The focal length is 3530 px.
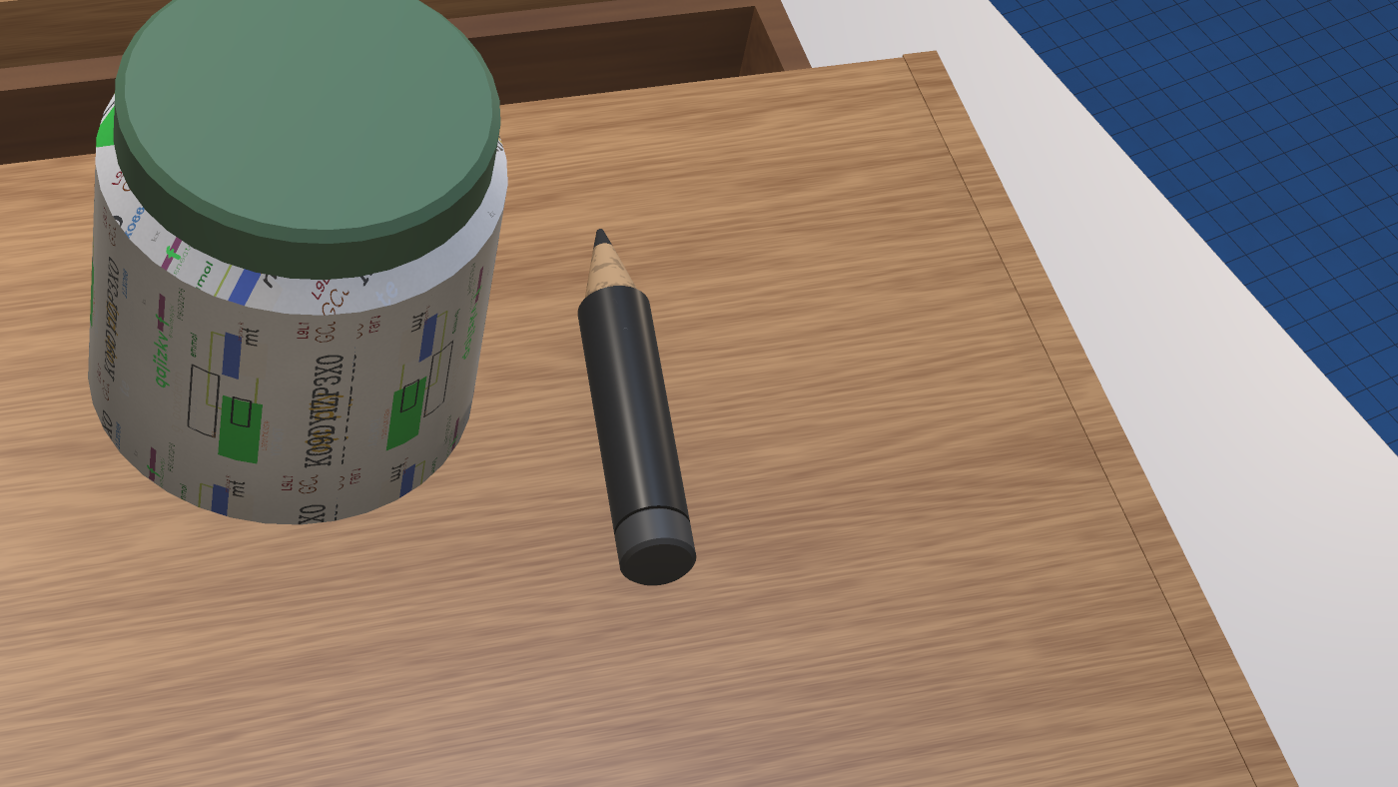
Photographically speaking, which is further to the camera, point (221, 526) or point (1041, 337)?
point (1041, 337)

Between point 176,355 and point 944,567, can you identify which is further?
point 944,567

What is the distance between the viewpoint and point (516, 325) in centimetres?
83.6

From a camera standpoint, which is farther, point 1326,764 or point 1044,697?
point 1326,764

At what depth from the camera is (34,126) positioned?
0.92 m

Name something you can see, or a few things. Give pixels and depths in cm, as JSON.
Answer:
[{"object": "jar", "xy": [294, 252], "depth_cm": 71.7}]

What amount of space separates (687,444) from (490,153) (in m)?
0.11

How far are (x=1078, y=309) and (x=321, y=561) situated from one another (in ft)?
2.44

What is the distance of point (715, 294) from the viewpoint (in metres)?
0.85

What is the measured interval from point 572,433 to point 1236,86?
1.74m

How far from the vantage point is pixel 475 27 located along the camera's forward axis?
0.95 m

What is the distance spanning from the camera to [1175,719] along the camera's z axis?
2.593ft

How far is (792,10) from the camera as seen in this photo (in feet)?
5.16

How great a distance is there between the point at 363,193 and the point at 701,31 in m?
0.27

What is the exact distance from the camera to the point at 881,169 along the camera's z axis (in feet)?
2.92

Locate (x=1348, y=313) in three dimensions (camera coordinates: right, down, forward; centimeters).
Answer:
(43.6, -5.4, 236.5)

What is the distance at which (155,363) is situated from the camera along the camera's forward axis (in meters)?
0.75

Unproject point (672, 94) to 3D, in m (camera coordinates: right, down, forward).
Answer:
(-0.007, -0.076, 0.895)
